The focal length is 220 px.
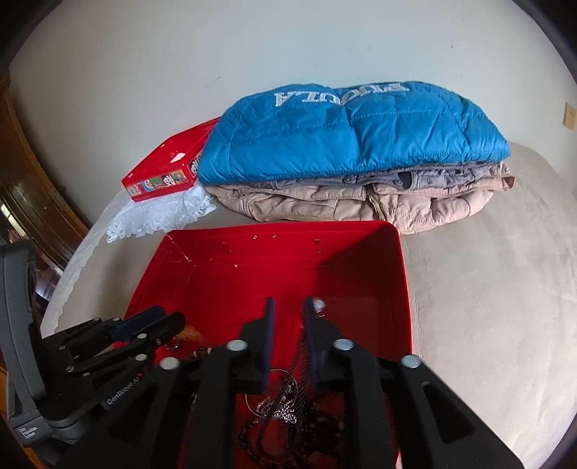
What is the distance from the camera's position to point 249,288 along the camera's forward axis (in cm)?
24.3

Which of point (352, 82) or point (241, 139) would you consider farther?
point (352, 82)

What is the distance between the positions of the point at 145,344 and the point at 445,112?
1.260 feet

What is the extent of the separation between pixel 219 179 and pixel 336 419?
1.080ft

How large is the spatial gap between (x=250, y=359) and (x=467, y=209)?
280 millimetres

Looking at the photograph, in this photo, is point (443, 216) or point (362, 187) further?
point (362, 187)

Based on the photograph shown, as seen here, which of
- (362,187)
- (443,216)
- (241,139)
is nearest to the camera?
(443,216)

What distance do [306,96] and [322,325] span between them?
347mm

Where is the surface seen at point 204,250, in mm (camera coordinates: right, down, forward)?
(-102, 6, 256)

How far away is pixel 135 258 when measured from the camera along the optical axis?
13.31 inches

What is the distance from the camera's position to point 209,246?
0.807ft

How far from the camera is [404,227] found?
22.5 cm

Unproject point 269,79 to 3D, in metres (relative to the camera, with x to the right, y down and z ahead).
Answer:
(-0.045, -0.388, 0.412)

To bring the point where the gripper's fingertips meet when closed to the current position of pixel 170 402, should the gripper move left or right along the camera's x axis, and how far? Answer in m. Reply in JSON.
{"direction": "left", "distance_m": 0.035}

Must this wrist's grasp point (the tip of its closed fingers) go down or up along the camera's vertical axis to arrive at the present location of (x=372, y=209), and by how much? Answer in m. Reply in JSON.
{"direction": "up", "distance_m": 0.080}

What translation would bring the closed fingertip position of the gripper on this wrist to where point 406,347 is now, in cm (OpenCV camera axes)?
(7.1, 2.5, -1.8)

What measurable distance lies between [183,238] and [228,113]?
0.820ft

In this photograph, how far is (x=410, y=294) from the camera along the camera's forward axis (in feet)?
0.619

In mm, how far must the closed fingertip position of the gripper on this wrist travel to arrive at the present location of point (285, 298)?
97

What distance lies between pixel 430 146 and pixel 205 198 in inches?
14.03

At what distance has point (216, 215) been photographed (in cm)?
34.8

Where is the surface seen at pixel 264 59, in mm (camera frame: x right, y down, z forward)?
(-56, -424, 371)

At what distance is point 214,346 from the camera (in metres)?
0.205

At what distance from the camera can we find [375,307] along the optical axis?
0.191m

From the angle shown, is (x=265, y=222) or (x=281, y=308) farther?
(x=265, y=222)

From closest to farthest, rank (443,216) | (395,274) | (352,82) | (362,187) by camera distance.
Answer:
(395,274) → (443,216) → (362,187) → (352,82)

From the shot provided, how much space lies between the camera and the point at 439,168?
0.225m
